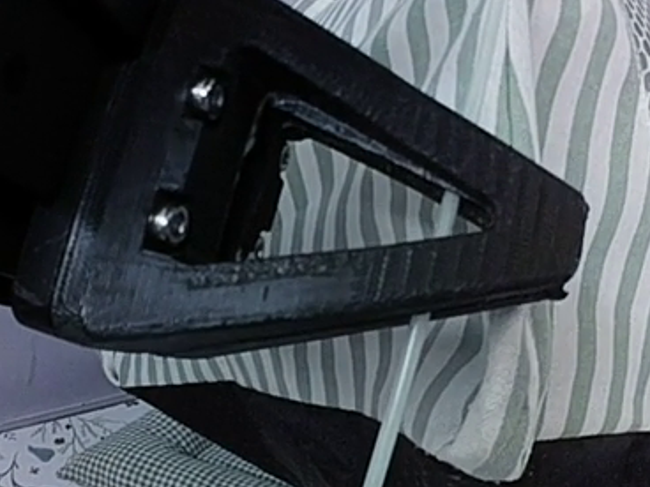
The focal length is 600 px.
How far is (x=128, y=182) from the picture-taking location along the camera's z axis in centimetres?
8.4

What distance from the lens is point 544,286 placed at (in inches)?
3.50

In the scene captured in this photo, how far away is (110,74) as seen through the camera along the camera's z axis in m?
0.089

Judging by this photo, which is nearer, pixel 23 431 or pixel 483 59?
pixel 483 59

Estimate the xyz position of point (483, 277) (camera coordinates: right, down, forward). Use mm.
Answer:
(24, 5, 88)

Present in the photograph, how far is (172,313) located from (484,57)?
0.319ft

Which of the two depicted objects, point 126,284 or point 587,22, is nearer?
point 126,284

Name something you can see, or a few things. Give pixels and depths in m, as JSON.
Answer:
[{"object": "pet tent", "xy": [647, 244], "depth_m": 0.158}]

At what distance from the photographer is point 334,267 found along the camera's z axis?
8.7cm

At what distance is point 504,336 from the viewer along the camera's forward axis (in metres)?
0.108

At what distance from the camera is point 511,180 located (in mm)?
91

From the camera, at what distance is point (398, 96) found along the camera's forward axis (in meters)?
0.092

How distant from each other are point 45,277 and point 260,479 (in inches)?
16.82

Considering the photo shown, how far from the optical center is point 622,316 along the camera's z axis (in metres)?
0.153

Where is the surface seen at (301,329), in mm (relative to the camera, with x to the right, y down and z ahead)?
(-3, 12, 87)

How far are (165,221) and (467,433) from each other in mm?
70
